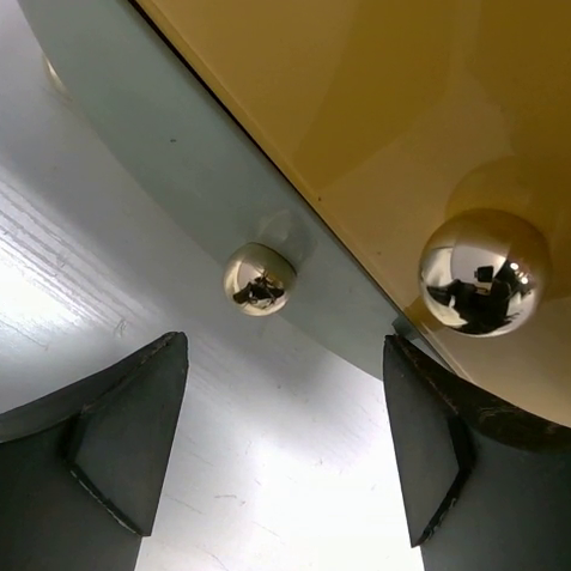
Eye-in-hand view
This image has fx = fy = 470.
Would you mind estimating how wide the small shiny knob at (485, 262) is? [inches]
It's about 0.8 in across.
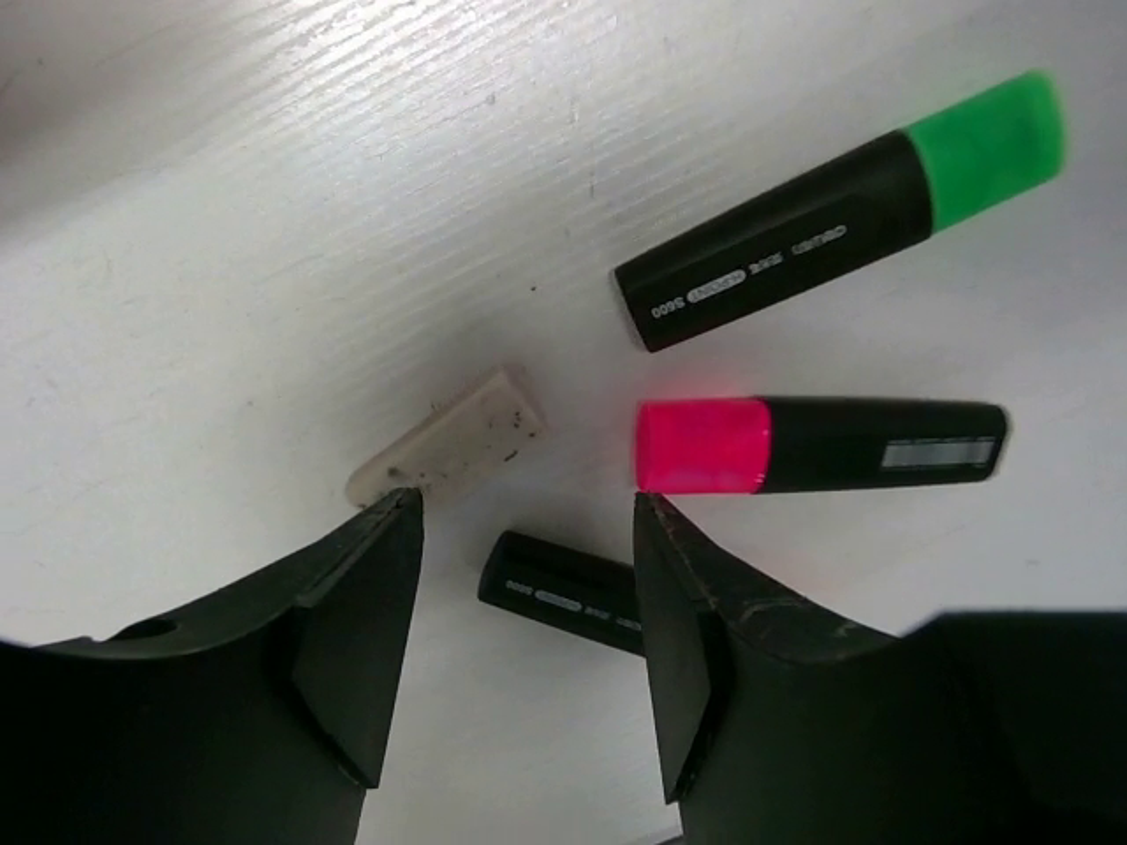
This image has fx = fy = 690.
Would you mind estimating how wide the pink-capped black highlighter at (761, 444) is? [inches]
It's about 1.0 in across.
